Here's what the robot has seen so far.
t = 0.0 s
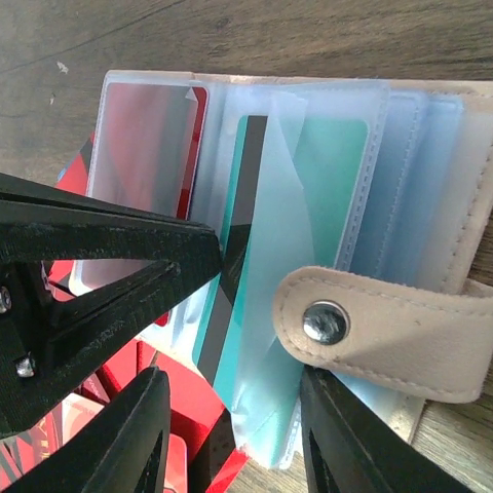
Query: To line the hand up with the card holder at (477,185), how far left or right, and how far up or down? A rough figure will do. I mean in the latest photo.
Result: Right by 5 cm; up by 5 cm.
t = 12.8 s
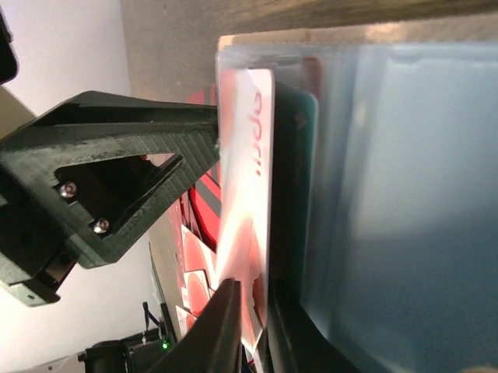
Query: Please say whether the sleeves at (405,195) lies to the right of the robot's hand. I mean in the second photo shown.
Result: Yes.
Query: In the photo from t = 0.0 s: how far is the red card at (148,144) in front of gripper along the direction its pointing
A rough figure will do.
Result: Approximately 9 cm.
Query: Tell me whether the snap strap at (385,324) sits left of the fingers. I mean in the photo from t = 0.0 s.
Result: No.
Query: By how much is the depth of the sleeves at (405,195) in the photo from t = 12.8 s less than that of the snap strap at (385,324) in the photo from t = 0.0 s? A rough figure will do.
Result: 2 cm.
